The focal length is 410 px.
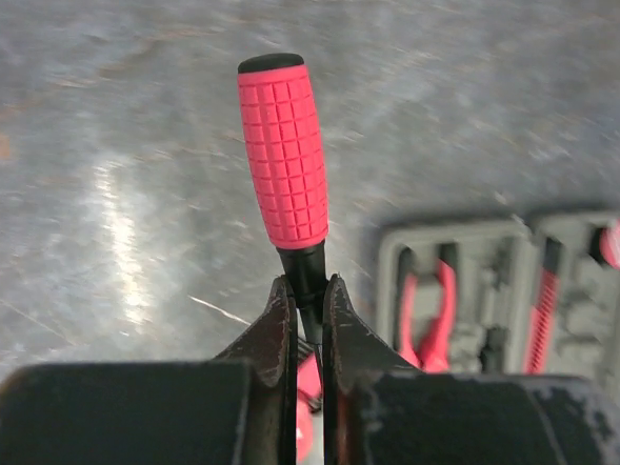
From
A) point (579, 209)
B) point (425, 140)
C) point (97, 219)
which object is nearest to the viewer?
point (97, 219)

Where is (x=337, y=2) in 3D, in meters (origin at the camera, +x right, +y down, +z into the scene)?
(0.017, -0.139, 0.249)

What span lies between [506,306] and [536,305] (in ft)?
0.099

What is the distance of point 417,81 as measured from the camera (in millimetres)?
275

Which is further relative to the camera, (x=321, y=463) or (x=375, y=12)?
(x=321, y=463)

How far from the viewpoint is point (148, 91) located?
23.3cm

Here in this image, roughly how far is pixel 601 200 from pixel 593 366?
16.6 cm

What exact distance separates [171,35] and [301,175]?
164mm

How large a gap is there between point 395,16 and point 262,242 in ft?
0.552

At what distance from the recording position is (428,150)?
29.1 cm

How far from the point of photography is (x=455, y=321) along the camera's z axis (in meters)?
0.319

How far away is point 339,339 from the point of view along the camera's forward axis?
0.090 m

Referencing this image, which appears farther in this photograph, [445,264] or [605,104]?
[605,104]

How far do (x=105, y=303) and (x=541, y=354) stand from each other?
1.134 ft

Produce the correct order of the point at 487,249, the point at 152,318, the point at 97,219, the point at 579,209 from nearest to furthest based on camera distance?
1. the point at 97,219
2. the point at 152,318
3. the point at 487,249
4. the point at 579,209

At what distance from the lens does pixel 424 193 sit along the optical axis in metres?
0.298

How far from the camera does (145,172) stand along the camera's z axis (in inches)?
9.56

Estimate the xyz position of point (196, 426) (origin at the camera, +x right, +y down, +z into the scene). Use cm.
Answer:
(-0.8, 1.4, 3.0)

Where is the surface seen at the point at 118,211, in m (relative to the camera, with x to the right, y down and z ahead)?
(-0.113, -0.012, 0.244)

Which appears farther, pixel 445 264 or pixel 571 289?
pixel 571 289

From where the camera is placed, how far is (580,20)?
0.980ft

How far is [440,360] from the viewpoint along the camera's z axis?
30.7 centimetres

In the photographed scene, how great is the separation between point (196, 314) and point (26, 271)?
100mm
